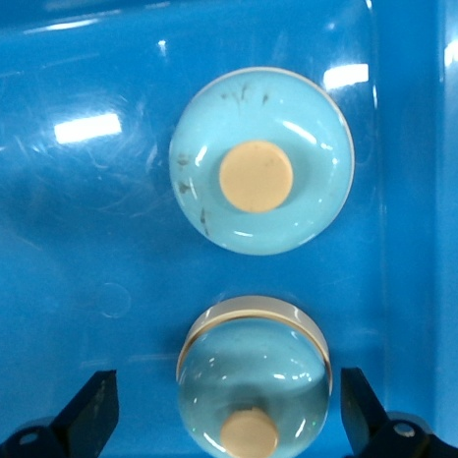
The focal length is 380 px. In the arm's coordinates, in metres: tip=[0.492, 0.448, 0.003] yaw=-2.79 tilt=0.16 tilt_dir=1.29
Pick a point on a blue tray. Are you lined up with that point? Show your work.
Blue tray: pixel (76, 270)
Spot straight below the gripper: (229, 375)
Error right in the picture ≈ -0.064 m
Error up in the picture ≈ 0.046 m
Picture right, in the arm's axes = (cos(yaw), sin(yaw)) = (cos(-2.79), sin(-2.79)) = (-0.939, -0.344)
Picture up, in the arm's axes = (-sin(yaw), cos(yaw)) = (0.344, -0.939)
Move = error right · picture right + error up · picture up = -0.064 · (-0.939, -0.344) + 0.046 · (0.344, -0.939) = (0.076, -0.021) m
Goal = tip + move = (0.492, 0.448) + (0.076, -0.021) = (0.568, 0.427) m
Distance to move = √(0.076² + (-0.021)²) = 0.079 m
Lined up (within 0.02 m)? 0.079 ≥ 0.02, so no
